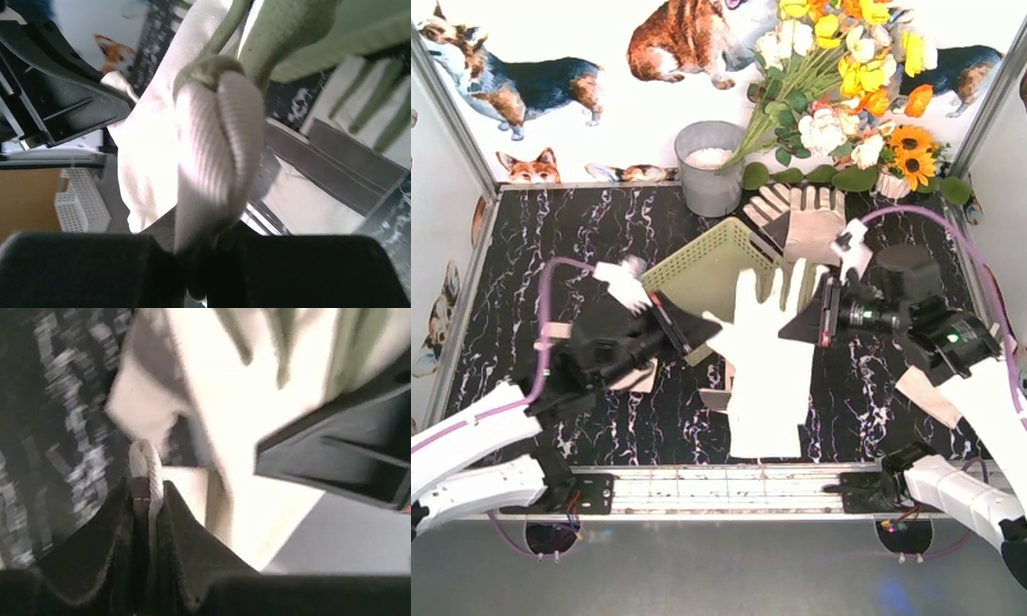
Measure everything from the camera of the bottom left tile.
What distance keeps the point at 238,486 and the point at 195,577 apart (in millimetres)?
150

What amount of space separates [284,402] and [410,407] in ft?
0.214

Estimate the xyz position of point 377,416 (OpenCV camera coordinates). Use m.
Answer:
(0.081, -0.022, 0.246)

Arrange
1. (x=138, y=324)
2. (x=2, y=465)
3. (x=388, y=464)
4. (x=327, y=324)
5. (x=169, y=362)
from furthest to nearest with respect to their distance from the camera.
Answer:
(x=169, y=362) > (x=138, y=324) > (x=2, y=465) > (x=388, y=464) > (x=327, y=324)

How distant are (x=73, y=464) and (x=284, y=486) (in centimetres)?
32.0

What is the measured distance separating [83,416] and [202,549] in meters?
0.467

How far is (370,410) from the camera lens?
0.795ft

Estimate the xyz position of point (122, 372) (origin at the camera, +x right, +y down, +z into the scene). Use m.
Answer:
(-0.102, -0.110, 0.596)

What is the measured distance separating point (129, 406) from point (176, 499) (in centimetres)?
49.4

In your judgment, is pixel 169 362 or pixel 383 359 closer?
pixel 383 359

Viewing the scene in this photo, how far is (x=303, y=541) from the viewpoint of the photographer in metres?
0.827

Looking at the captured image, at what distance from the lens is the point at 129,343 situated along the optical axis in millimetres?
620

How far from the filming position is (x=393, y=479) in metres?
0.254

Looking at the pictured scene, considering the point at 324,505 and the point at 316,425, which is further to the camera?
the point at 324,505

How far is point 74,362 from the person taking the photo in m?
0.528

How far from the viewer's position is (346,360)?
9.37 inches

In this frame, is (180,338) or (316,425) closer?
(180,338)

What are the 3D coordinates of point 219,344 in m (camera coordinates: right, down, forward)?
(0.005, -0.046, 0.192)

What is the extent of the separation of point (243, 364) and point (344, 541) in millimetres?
646

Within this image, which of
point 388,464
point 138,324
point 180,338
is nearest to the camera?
point 180,338

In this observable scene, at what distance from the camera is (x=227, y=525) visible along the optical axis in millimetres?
231

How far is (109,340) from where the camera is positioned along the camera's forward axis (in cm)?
59.1

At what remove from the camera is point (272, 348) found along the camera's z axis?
21.7 cm
